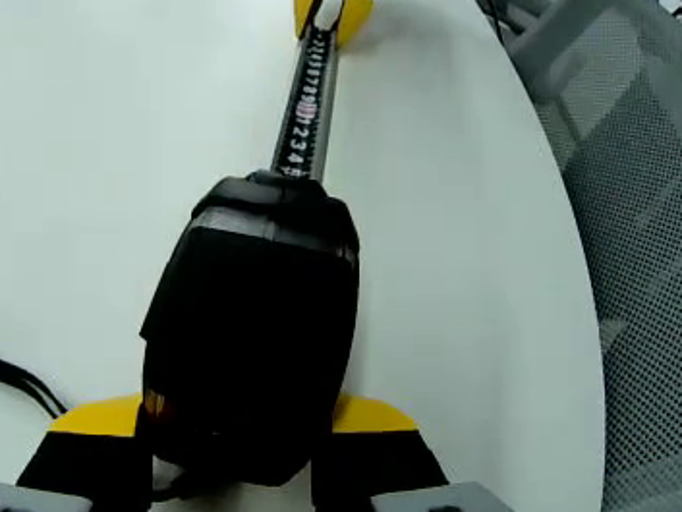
Q1. Please report the distance between the lens and the spot at 317,68.
A1. Approximately 25.4 cm.

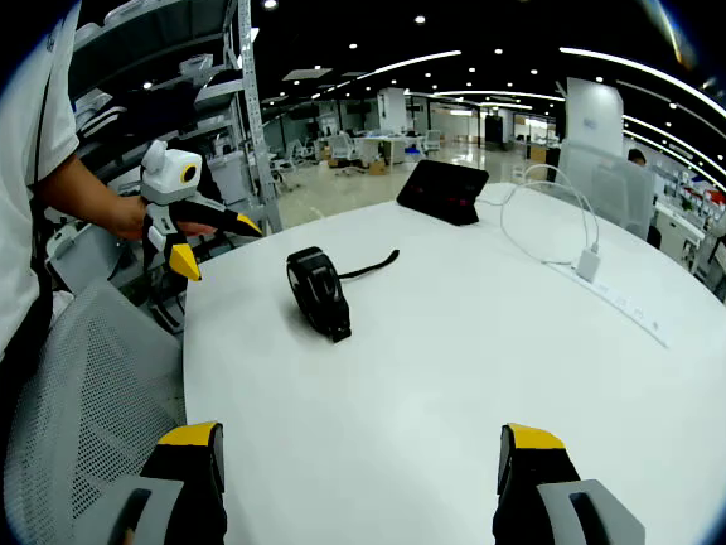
Q2. Please report the distance between the lens and the spot at 248,263.
A2. Approximately 48.2 cm.

